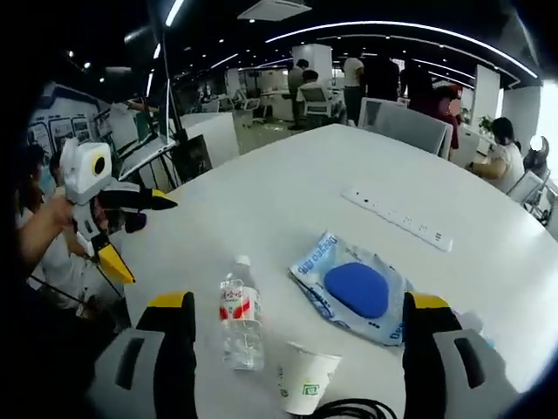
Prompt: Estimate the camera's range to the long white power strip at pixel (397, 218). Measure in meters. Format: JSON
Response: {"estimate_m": 0.383}

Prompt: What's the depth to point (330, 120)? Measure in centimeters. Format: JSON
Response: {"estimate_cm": 272.7}

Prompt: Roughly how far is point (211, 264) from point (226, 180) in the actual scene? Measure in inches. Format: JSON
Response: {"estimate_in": 12.6}

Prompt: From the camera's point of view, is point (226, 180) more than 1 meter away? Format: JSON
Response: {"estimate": false}

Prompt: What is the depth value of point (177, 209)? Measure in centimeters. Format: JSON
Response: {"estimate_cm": 46.7}

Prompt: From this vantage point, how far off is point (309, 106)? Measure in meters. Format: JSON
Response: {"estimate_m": 2.636}

